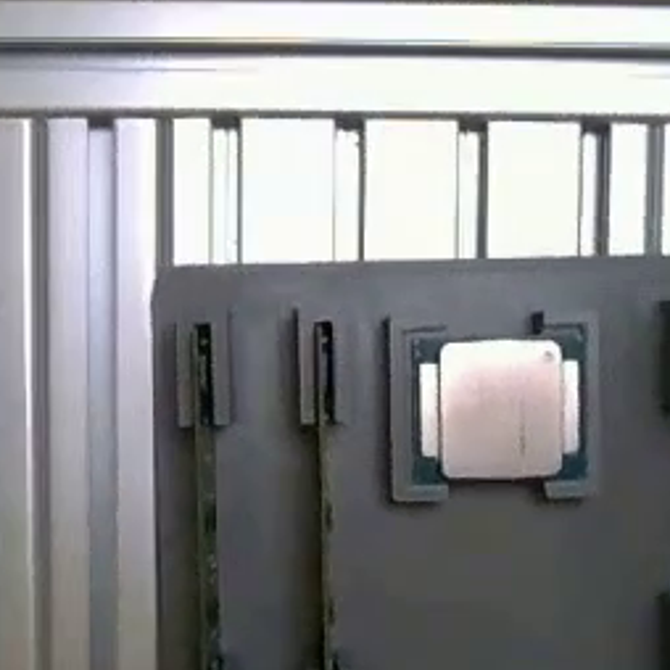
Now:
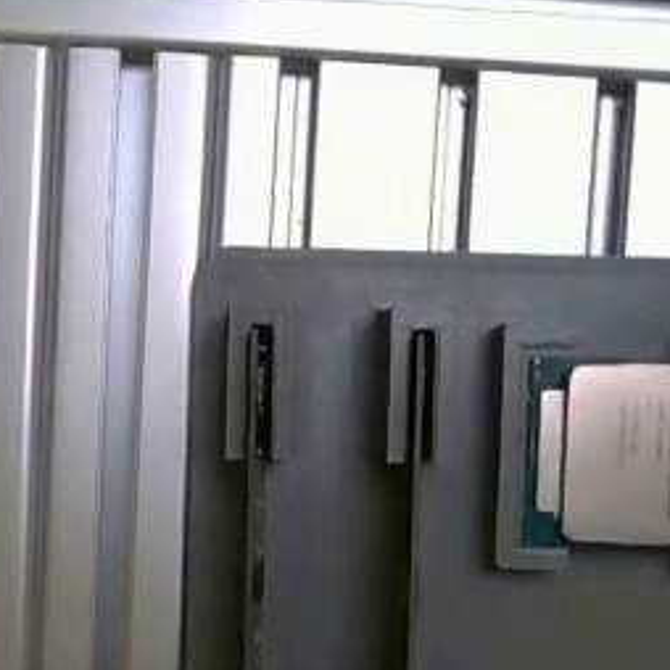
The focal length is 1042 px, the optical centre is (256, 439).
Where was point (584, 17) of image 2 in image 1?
[444, 73]
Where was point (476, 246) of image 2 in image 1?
[368, 254]
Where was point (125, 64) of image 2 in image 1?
[92, 128]
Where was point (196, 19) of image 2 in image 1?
[145, 91]
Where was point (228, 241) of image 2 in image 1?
[177, 260]
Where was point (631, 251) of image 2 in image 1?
[489, 252]
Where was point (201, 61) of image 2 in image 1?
[150, 123]
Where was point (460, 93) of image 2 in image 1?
[354, 135]
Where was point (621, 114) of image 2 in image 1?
[479, 145]
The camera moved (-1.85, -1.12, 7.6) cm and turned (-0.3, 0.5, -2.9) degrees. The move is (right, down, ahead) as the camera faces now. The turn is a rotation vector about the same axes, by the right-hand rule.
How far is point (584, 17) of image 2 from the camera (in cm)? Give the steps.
Match in image 1: (444, 73)
Lens distortion: small
Without the rotation = (444, 73) rotated by (0.3, -0.5, 2.9) degrees = (453, 77)
Parallax in x = 453 - 584 = -131 px
Pixels from centre = 453 - 256 = 197 px
Depth = (focal length · move right - pixels from centre · move ahead) / parallax = (1042 · (-1.85) - 197 · 7.6) / (-131) = (-1927.7 - 1497.2) / (-131) = -3424.9 / (-131) = 26.1 cm
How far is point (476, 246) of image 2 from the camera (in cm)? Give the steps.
Match in image 1: (368, 254)
Lens distortion: small
Without the rotation = (368, 254) rotated by (0.3, -0.5, 2.9) degrees = (368, 254)
Parallax in x = 368 - 476 = -108 px
Pixels from centre = 368 - 256 = 112 px
Depth = (focal length · move right - pixels from centre · move ahead) / parallax = (1042 · (-1.85) - 112 · 7.6) / (-108) = (-1927.7 - 851.2) / (-108) = -2778.9 / (-108) = 25.7 cm
